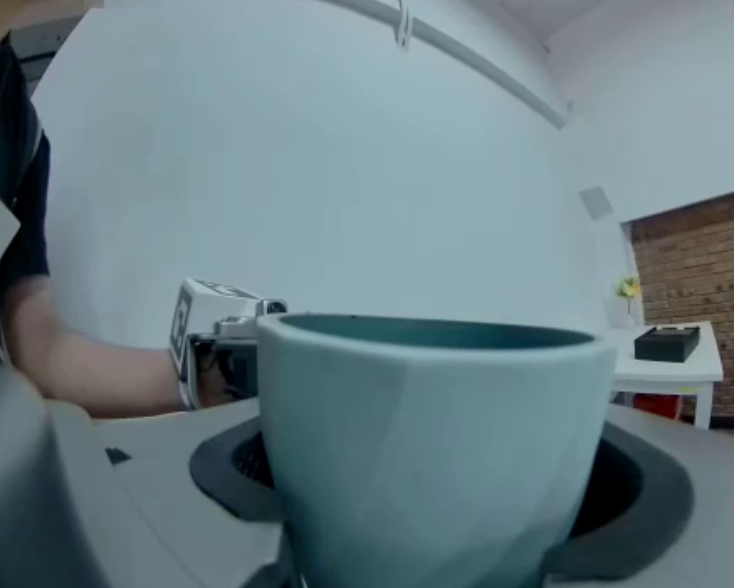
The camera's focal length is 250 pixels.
Judging by eye, the spot at pixel column 590, row 214 is 109.5 cm from the camera.
The range from the camera to the spot at pixel column 513, row 170 is 82.6 cm.
Relative to the camera, the spot at pixel column 269, row 185 sits at a depth of 51.6 cm.
